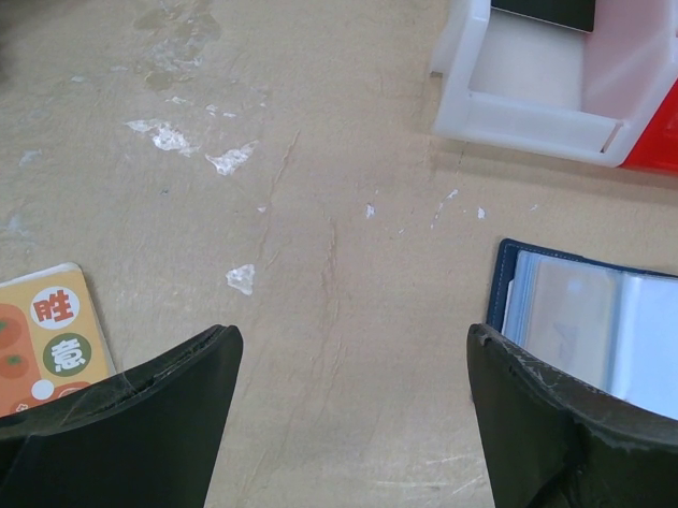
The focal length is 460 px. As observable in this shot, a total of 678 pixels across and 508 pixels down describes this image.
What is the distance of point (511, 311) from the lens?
272 millimetres

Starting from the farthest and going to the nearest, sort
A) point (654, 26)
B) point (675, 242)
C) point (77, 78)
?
point (675, 242)
point (77, 78)
point (654, 26)

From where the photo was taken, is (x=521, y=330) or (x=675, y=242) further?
(x=675, y=242)

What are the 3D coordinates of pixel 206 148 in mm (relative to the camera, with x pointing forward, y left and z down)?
(276, 76, -61)

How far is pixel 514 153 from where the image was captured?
294 millimetres

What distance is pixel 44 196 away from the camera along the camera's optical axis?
0.265 metres

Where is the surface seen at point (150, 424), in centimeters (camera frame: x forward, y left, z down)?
(9.1, 3.6, 3.3)

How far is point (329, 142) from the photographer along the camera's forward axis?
0.284 metres

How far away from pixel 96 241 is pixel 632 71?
12.55 inches

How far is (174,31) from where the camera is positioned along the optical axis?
0.928 ft

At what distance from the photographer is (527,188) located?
29.2 centimetres

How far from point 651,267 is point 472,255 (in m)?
0.128

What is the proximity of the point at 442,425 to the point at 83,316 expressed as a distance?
0.681ft

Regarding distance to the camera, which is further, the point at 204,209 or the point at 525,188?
the point at 525,188

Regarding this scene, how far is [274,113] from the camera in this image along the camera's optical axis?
11.12 inches

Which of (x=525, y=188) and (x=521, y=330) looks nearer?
(x=521, y=330)

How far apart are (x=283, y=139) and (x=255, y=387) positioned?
145 millimetres

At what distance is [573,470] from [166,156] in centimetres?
26.1

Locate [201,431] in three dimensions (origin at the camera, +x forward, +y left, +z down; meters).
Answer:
(0.116, 0.034, 0.044)

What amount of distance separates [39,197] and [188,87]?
102 mm

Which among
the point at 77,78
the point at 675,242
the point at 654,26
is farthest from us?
the point at 675,242

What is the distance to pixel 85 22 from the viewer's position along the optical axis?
27.8cm

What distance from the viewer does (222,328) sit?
138mm
